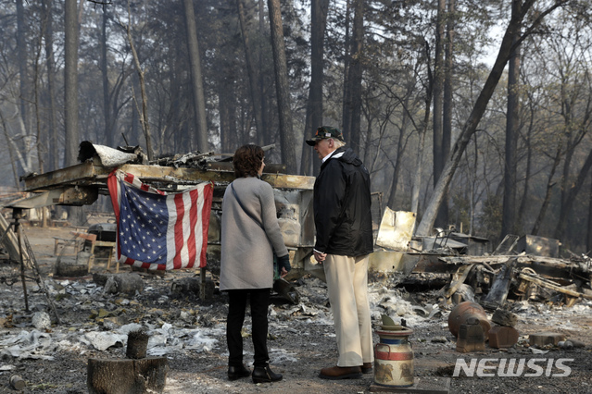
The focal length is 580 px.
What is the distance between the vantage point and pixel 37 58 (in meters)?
23.3

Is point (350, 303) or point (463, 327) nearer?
point (350, 303)

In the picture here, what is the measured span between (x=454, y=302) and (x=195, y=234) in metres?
5.03

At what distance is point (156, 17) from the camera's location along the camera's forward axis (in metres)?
38.6

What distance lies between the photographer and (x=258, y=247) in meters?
4.80

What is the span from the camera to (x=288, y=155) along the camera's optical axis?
2344cm

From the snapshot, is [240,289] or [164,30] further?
[164,30]

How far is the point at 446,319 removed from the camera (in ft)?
31.7

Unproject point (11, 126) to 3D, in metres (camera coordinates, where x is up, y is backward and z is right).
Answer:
(7.71, -62.97, -30.92)

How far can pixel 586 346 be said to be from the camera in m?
7.05

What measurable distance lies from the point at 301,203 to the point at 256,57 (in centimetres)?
3337

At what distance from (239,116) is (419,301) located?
37087mm

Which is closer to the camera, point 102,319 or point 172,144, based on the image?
point 102,319

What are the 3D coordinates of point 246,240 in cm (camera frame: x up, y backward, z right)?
(-36, -482, -41)

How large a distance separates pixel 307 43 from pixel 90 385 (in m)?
31.6

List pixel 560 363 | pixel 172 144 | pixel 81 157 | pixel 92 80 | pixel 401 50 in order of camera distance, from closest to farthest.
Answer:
pixel 560 363 < pixel 81 157 < pixel 401 50 < pixel 172 144 < pixel 92 80

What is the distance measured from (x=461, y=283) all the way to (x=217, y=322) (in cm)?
496

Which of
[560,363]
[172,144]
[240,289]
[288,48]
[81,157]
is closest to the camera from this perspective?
[240,289]

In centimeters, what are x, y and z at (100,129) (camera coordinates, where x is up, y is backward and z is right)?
(665, -5731, -1934)

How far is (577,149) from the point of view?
41.0 m

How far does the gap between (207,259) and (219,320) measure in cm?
284

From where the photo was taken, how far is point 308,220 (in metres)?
9.84

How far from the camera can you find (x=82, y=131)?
55844 millimetres
